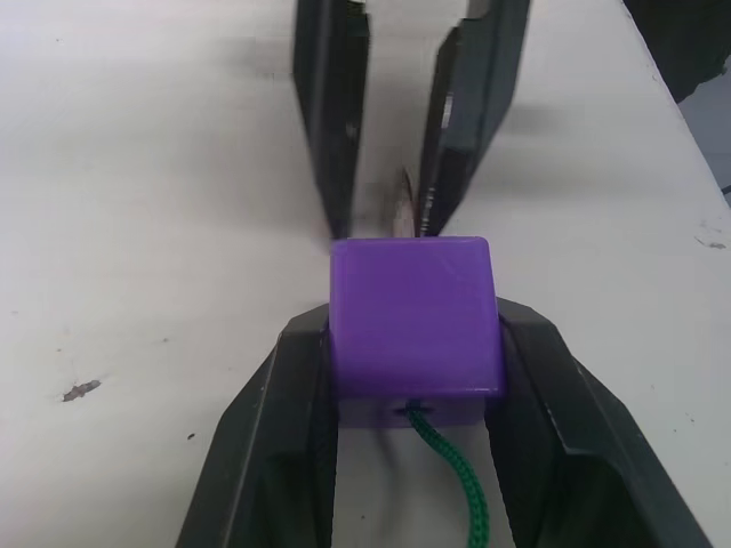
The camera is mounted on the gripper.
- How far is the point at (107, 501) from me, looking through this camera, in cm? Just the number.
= 8
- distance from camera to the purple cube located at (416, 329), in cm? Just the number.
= 8
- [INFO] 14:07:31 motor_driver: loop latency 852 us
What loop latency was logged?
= The logged loop latency was 852 us.
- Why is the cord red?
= It's green, not red.
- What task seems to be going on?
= Two grippers seem to be handling a block with a cord, perhaps threading it or passing it over.
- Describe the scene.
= A purple block with a green cord coming out of it is held between dark gripper fingers. Another pair of dark jaws reaches in from the top of the view. Below is a scuffed white surface with a few dark marks.
